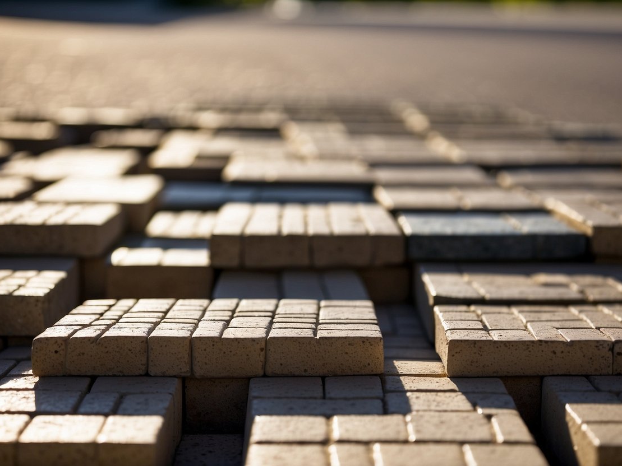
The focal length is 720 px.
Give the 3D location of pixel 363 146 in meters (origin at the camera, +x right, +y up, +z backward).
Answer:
(0.45, 0.75, -6.23)

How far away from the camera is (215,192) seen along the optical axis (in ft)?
15.8

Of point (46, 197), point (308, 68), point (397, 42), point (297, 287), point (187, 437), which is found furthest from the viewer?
point (397, 42)

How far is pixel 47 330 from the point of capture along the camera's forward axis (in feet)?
8.93

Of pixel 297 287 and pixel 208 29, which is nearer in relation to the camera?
pixel 297 287

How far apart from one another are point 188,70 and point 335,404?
13278 mm

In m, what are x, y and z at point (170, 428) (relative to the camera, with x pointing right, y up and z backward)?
(-0.49, -0.68, -2.51)

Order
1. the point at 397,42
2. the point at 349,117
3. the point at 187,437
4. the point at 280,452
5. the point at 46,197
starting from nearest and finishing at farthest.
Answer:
the point at 280,452 < the point at 187,437 < the point at 46,197 < the point at 349,117 < the point at 397,42

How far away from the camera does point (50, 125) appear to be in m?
6.81

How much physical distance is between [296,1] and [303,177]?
208ft

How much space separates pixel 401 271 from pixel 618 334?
122 centimetres

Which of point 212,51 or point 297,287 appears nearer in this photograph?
point 297,287

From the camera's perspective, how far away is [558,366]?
2.74 meters

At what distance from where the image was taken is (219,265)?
11.7 ft

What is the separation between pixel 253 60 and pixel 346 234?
1422 cm

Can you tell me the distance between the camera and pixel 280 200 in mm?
4471

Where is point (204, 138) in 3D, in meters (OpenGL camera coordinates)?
(-0.99, 0.88, -6.65)

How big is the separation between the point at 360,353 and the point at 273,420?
474 mm

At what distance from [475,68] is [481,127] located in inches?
386

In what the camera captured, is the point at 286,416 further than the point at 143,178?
No

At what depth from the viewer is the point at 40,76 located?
1321cm

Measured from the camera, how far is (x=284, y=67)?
52.6 ft

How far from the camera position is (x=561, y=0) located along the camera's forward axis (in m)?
54.9
